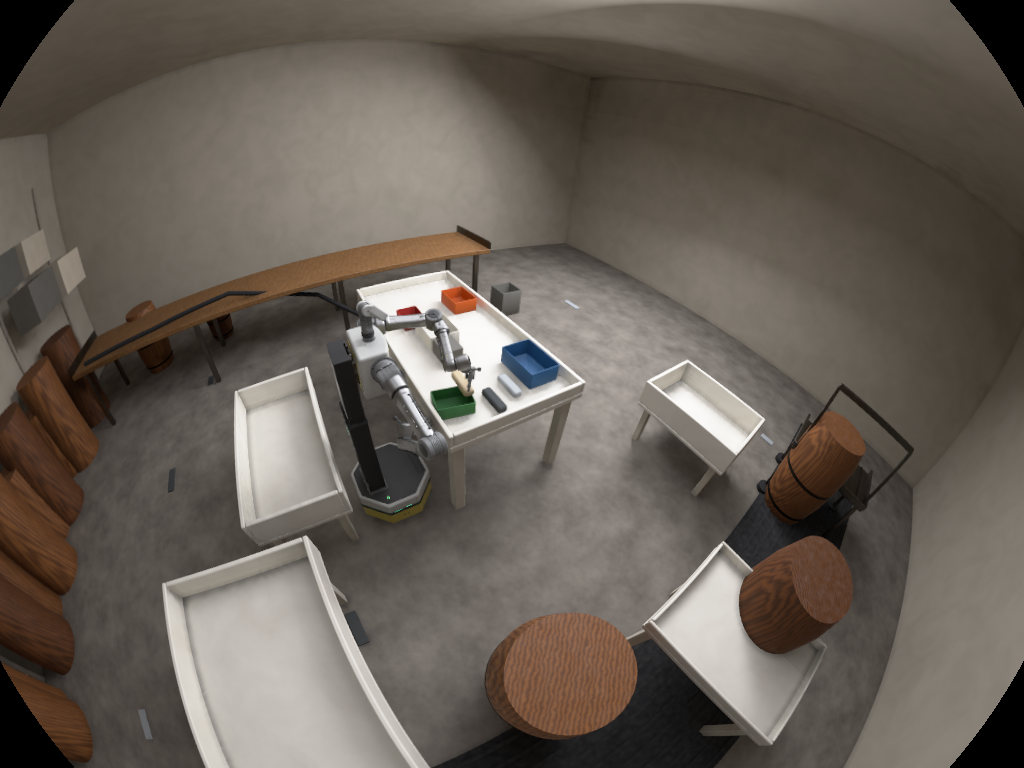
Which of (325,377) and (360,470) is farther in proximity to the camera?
(325,377)

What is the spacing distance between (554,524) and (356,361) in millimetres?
1749

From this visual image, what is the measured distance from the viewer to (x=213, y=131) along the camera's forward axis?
2.639 m

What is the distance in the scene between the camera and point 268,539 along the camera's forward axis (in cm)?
152.2

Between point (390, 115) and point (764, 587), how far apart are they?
21.921 ft

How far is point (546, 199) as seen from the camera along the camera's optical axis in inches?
264.17

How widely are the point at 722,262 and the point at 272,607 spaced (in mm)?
6630

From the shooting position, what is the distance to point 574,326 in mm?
4624

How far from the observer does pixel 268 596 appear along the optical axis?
1.198 meters

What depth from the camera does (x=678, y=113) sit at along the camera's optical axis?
13.955 ft

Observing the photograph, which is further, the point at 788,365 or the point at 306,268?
the point at 788,365

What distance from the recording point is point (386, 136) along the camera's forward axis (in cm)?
427.2

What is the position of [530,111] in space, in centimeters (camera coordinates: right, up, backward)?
(34.8, 512.1, -520.5)

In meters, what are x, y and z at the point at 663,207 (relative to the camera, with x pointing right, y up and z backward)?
(2.720, 3.169, -5.349)

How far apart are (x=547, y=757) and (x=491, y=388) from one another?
233.6cm

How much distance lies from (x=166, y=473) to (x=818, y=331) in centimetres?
810.6

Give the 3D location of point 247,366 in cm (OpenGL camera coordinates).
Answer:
(-314.3, 20.8, -334.4)

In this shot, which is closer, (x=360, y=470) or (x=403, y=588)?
(x=403, y=588)

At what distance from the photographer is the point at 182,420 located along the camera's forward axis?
256.6 centimetres

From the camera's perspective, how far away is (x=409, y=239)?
444.2 centimetres

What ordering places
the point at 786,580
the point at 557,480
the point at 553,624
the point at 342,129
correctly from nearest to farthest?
1. the point at 553,624
2. the point at 786,580
3. the point at 557,480
4. the point at 342,129

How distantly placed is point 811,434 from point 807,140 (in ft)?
13.862

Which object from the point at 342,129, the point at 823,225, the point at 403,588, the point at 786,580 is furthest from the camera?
the point at 342,129
